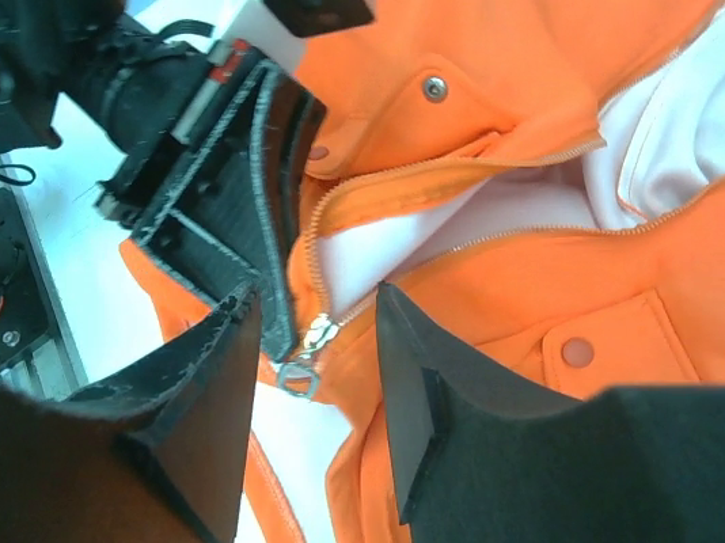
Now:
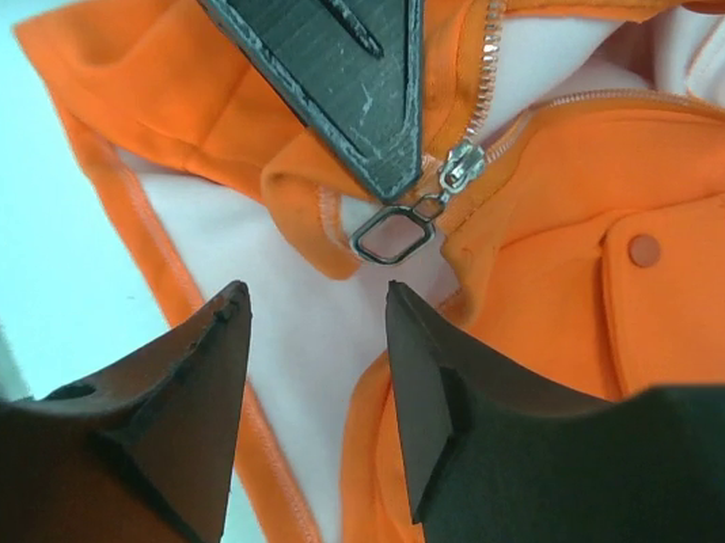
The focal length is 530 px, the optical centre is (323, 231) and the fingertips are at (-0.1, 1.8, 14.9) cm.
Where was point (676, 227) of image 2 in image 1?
[604, 328]
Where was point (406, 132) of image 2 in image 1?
[279, 319]
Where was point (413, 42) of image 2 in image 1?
[273, 267]
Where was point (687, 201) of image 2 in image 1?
[615, 302]
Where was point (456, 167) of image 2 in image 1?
[315, 334]
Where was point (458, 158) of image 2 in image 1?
[315, 328]
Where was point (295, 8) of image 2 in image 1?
[212, 259]
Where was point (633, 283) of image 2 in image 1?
[571, 382]
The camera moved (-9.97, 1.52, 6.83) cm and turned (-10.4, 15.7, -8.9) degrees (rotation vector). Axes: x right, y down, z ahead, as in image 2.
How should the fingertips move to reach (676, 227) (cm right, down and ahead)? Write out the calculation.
In image 1: (604, 328)
Lens distortion: small
Without the rotation = (604, 328) rotated by (10.4, -15.7, 8.9) degrees = (426, 253)
Parallax in x = 426 - 676 = -250 px
Pixels from centre = 426 - 323 = 103 px
Depth = (focal length * move right - pixels from centre * move ahead) / parallax = (530 * (-9.97) - 103 * 6.83) / (-250) = (-5284.1 - 703.49) / (-250) = -5987.59 / (-250) = 24.0 cm
Right of the camera ~ 16.2 cm
Down from the camera ~ -0.2 cm
Offset = (right, down, depth) - fingertips = (16.2, -0.2, 24.0) - (-0.1, 1.8, 14.9) = (16.3, -2.0, 9.1) cm
Between the fingers? no
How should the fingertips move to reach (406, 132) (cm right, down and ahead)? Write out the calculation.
In image 1: (279, 319)
Lens distortion: small
Without the rotation = (279, 319) rotated by (10.4, -15.7, 8.9) degrees = (121, 204)
Parallax in x = 121 - 406 = -285 px
Pixels from centre = 121 - 323 = -202 px
Depth = (focal length * move right - pixels from centre * move ahead) / parallax = (530 * (-9.97) - (-202) * 6.83) / (-285) = (-5284.1 - (-1379.66)) / (-285) = -3904.44 / (-285) = 13.7 cm
Right of the camera = (x - centre x) * depth / focal length = (406 - 323) * 13.7 / 530 = 2.1 cm
Down from the camera = (y - centre y) * depth / focal length = (132 - 231) * 13.7 / 530 = -2.6 cm
Offset = (right, down, depth) - fingertips = (2.1, -2.6, 13.7) - (-0.1, 1.8, 14.9) = (2.2, -4.4, -1.2) cm
Between the fingers? no
